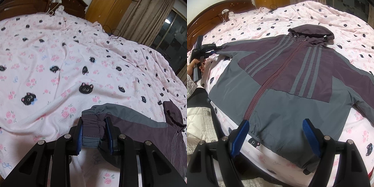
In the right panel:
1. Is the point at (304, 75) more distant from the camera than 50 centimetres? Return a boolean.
false
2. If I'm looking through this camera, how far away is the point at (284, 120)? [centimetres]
16.5 centimetres
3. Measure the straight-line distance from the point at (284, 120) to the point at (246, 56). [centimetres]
24.4 centimetres
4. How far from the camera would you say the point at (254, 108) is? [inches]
7.0 inches
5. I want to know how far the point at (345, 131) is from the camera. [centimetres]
14.3 centimetres
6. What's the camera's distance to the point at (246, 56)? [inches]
10.7 inches
